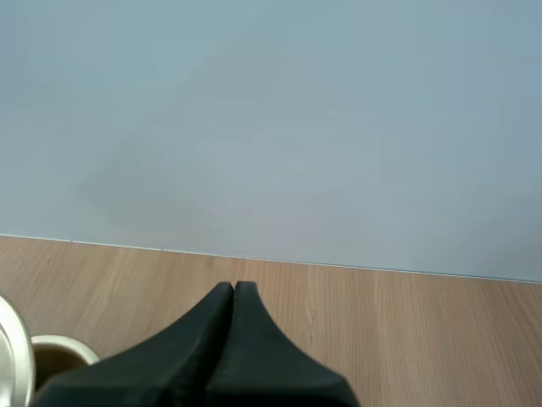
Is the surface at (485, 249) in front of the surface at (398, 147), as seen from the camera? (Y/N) N.
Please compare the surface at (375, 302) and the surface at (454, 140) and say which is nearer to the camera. The surface at (454, 140).
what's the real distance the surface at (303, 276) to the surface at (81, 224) 30.1cm.
